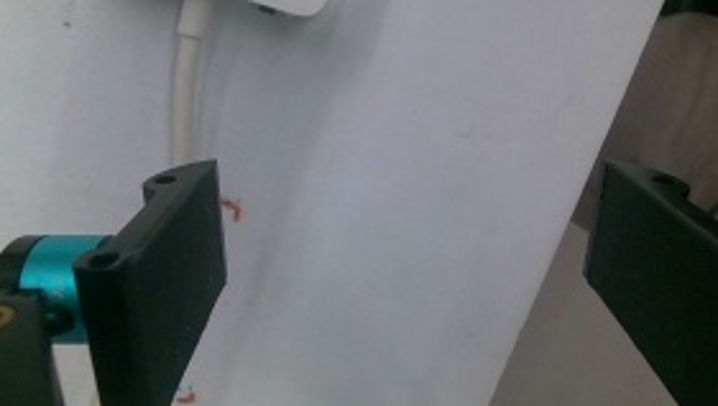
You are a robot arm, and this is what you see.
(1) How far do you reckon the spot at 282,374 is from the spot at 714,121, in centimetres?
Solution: 32.3
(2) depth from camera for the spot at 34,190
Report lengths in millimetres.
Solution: 222
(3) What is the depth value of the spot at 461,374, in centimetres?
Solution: 27.0
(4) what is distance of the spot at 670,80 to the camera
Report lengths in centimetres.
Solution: 37.3
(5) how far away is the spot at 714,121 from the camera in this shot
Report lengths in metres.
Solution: 0.368
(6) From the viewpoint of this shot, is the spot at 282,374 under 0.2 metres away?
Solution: No.
